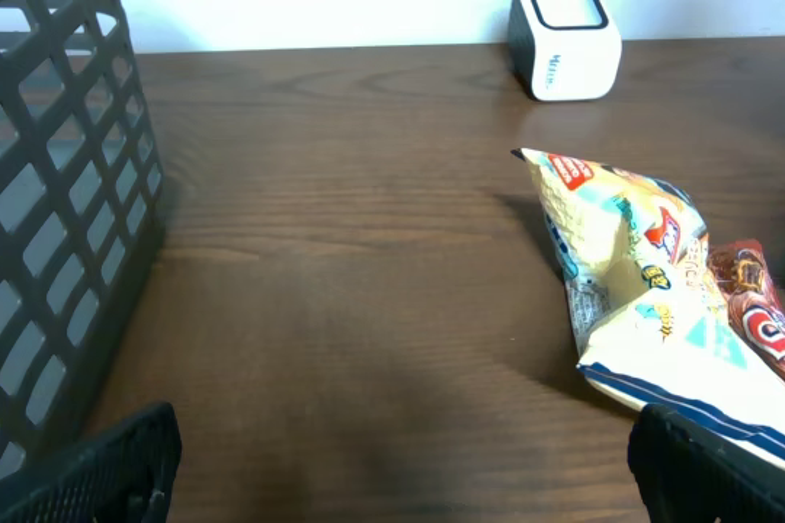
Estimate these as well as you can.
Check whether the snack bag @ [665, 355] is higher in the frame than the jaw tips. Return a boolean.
True.

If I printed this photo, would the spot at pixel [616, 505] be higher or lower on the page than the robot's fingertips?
Lower.

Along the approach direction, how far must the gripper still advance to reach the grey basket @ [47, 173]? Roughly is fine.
10 centimetres.

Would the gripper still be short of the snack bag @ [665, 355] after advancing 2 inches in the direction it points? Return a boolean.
True

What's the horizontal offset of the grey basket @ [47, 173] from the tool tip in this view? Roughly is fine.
Left 13 centimetres.

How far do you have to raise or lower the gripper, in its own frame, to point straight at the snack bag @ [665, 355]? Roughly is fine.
Down 4 centimetres.

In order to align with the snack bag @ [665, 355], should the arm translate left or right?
Right.

